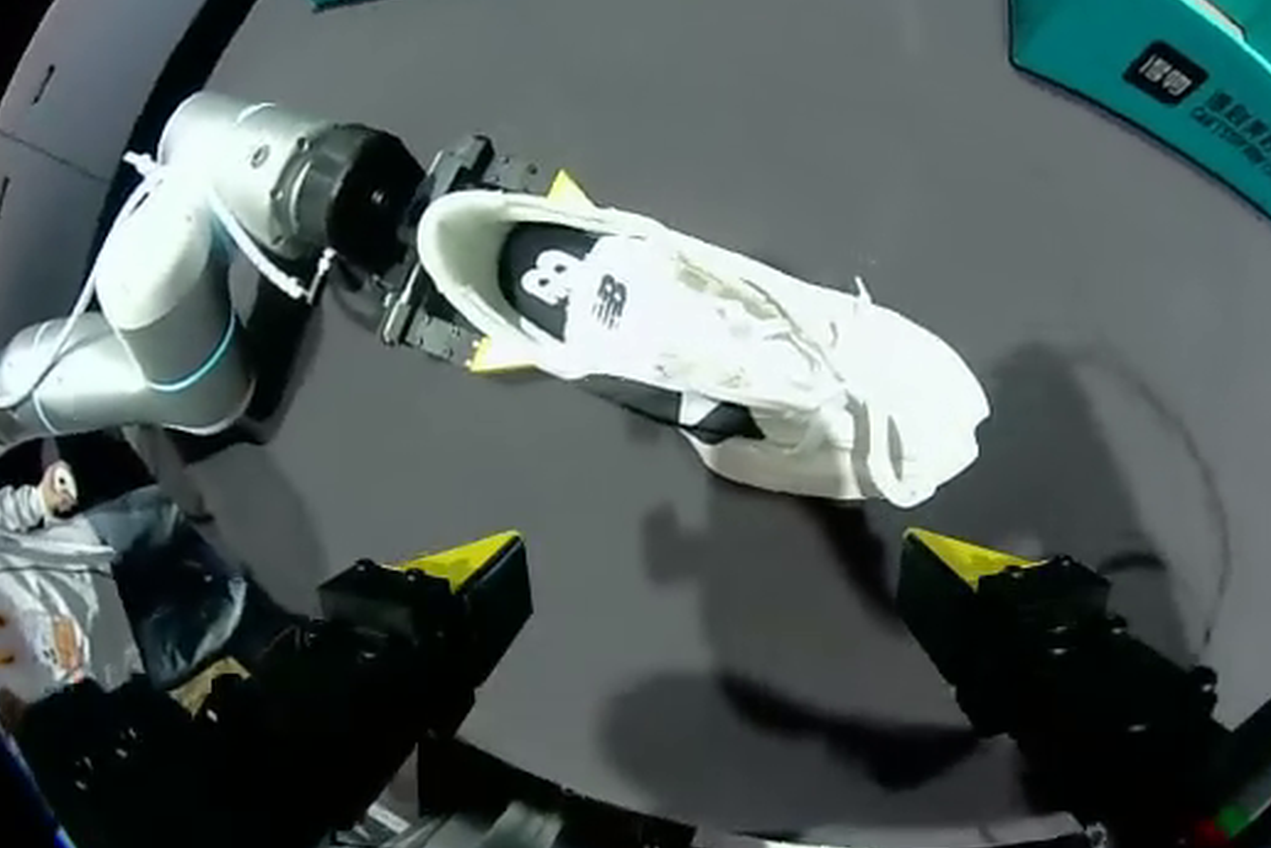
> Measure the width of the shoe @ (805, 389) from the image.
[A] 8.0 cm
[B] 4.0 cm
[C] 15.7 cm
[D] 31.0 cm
A
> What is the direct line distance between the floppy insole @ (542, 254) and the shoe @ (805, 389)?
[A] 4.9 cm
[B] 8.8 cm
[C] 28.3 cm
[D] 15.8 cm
D
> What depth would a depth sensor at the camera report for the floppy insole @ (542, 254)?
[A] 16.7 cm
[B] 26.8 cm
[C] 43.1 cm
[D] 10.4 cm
B
